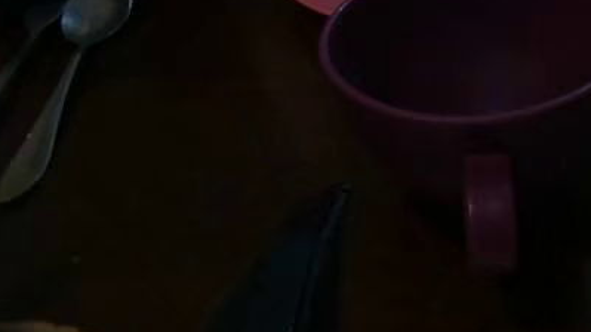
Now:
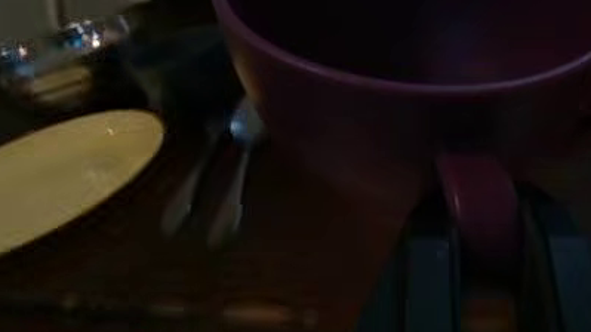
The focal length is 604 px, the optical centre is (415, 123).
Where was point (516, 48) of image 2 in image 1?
moved
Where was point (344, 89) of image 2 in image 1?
moved
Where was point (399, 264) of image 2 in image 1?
on the gripper
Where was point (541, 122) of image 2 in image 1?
on the gripper
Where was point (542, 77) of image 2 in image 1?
on the gripper
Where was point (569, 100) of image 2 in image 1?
on the gripper
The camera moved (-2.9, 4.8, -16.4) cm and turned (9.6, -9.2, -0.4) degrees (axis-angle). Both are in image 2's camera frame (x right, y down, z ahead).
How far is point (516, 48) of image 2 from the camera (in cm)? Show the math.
Same point in image 1: it moved, so can't triangulate
Depth ≈ 16.8 cm
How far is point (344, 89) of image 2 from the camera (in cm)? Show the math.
Same point in image 1: it moved, so can't triangulate
Depth ≈ 9.8 cm
